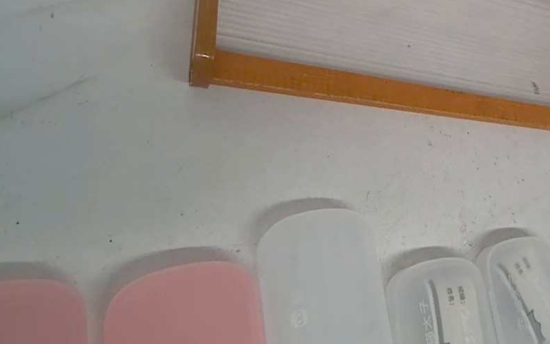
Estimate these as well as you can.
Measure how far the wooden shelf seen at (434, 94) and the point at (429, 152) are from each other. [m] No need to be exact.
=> Around 0.04 m.
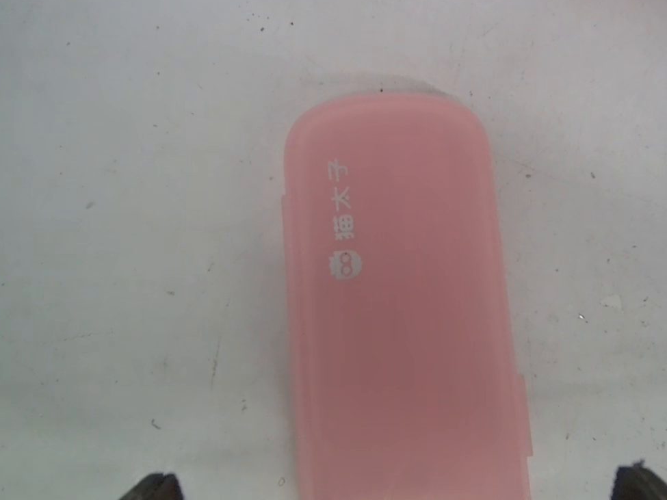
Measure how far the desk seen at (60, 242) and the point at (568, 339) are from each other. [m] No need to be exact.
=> Around 0.18 m.
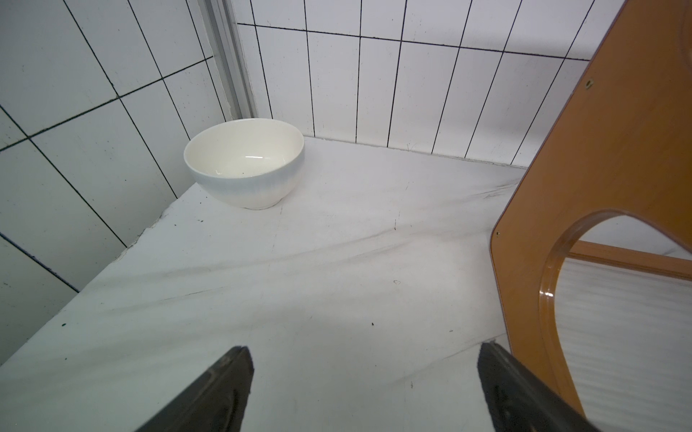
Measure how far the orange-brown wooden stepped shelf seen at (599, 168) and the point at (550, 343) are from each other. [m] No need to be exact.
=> Around 0.11 m.
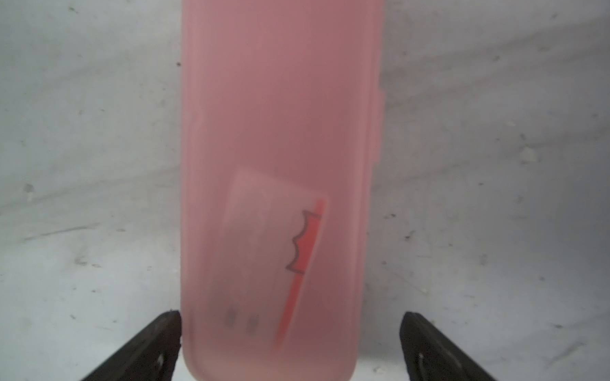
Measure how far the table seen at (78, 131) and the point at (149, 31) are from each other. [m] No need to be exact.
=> Around 0.05 m.
